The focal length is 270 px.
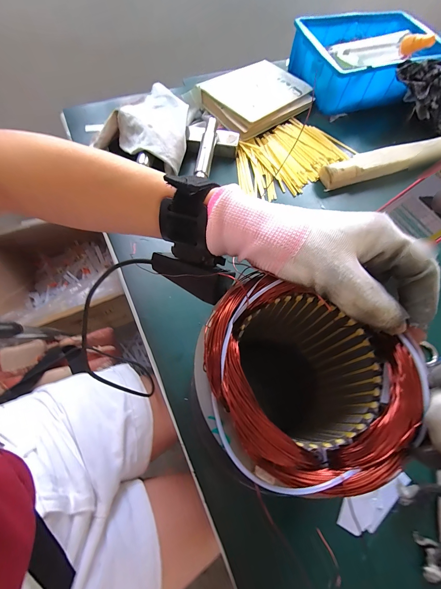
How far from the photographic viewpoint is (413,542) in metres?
0.268

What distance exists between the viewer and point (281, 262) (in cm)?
17.1

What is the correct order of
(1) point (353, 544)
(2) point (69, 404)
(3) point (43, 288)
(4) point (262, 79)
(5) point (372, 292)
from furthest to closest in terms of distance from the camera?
(3) point (43, 288) > (4) point (262, 79) > (2) point (69, 404) > (1) point (353, 544) > (5) point (372, 292)

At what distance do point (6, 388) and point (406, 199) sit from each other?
0.709 metres

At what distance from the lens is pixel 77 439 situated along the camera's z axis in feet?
1.370

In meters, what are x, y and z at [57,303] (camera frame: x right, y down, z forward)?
(-0.391, 0.021, 0.646)

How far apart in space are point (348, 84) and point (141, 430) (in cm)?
73.3

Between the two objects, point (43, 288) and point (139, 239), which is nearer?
point (139, 239)

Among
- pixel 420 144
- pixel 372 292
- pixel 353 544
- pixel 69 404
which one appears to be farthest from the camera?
pixel 420 144

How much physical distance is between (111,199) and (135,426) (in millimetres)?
385

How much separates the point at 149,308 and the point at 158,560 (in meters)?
0.358

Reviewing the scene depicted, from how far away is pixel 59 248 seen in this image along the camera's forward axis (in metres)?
1.009

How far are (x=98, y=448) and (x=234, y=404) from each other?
369 mm

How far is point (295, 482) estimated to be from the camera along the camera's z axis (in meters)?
0.145

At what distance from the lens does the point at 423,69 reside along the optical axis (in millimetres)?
500

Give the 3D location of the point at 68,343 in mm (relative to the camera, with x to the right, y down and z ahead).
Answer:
(-314, 102, 554)

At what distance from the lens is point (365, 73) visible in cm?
50.4

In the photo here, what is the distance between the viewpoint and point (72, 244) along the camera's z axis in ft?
3.328

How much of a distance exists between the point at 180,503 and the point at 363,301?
459 millimetres

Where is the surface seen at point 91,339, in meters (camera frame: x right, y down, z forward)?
(-0.273, 0.096, 0.568)

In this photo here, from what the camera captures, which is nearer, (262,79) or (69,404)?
(69,404)

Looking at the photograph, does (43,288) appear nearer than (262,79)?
No

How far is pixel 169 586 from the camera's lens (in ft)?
1.274
